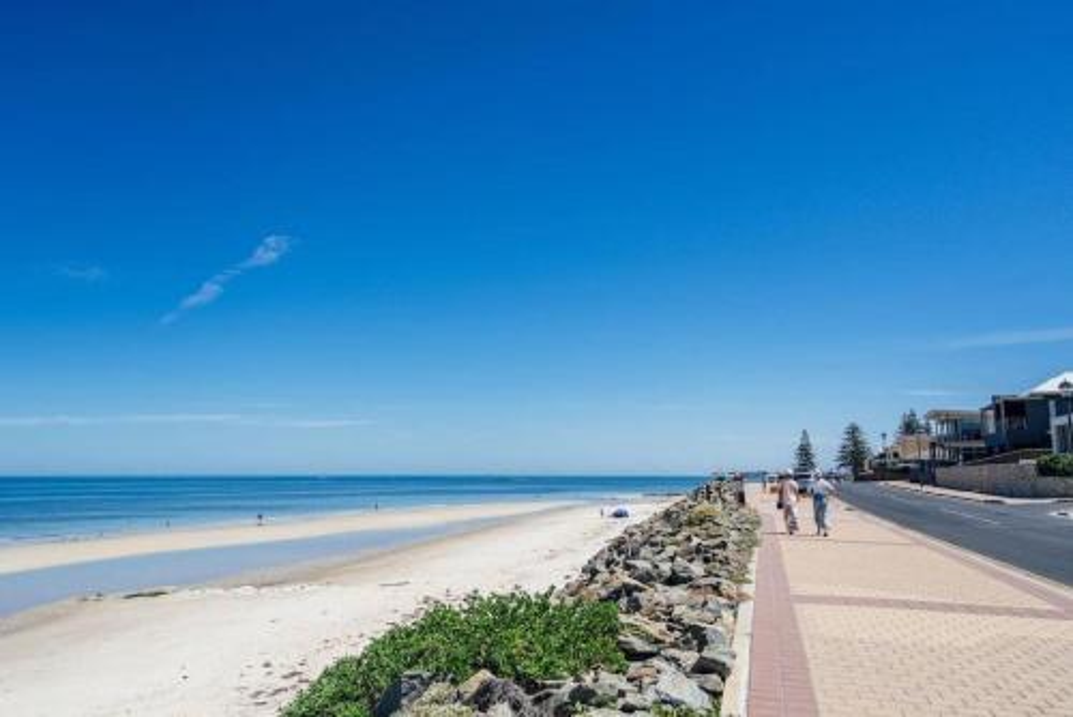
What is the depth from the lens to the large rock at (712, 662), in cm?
744.1
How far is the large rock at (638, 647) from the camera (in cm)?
795.9
